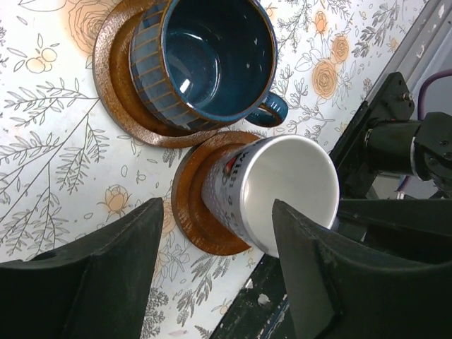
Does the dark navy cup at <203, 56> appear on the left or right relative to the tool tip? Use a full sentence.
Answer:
Compared with the jaws, the dark navy cup at <203, 56> is off to the left.
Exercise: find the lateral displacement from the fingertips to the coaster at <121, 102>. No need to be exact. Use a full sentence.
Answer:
To line the gripper up with the coaster at <121, 102>, it needs to move 7 cm to the left.
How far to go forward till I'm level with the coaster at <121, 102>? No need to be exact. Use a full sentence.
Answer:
To be level with the coaster at <121, 102>, the gripper must still advance 7 cm.
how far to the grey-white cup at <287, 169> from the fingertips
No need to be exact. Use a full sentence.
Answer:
The separation between the fingertips and the grey-white cup at <287, 169> measures 6 cm.
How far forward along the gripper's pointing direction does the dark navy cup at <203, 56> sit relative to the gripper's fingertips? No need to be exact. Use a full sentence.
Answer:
The fingertips would come level with the dark navy cup at <203, 56> after a forward move of 11 cm.
